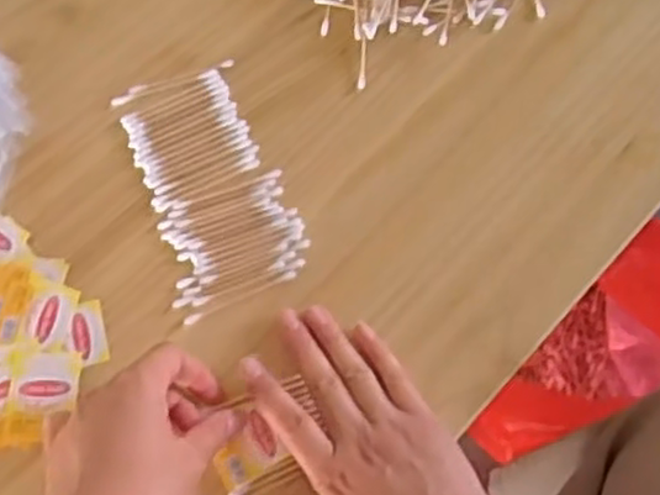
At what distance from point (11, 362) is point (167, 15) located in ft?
0.82

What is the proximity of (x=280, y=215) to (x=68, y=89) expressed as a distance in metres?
0.17

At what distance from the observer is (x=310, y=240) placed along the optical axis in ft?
1.82

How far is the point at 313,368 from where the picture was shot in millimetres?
516

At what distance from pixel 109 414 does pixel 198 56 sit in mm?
258

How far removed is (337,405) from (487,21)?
281 mm

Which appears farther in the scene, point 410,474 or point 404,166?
point 404,166

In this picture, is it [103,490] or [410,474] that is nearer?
[103,490]

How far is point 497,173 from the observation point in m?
0.56

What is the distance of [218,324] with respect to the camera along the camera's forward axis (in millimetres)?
545

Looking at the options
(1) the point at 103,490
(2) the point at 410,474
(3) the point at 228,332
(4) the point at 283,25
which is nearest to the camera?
(1) the point at 103,490

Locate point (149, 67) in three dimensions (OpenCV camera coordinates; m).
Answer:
(-0.123, -0.125, 0.599)

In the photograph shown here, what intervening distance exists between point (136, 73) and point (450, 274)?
0.26 m

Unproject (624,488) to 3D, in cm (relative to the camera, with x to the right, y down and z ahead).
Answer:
(19.2, 15.5, 55.7)

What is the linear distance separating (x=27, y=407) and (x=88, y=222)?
115 mm

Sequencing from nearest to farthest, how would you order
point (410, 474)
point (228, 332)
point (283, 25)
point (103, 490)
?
1. point (103, 490)
2. point (410, 474)
3. point (228, 332)
4. point (283, 25)

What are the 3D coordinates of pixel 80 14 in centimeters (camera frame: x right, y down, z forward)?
(-17.3, -16.5, 61.2)

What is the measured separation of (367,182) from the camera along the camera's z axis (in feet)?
1.85

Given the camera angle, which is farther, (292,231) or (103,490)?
(292,231)

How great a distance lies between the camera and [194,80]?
59.2 centimetres

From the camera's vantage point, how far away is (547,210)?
21.70 inches

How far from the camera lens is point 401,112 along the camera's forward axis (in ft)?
1.89

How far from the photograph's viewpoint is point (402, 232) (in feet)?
1.81
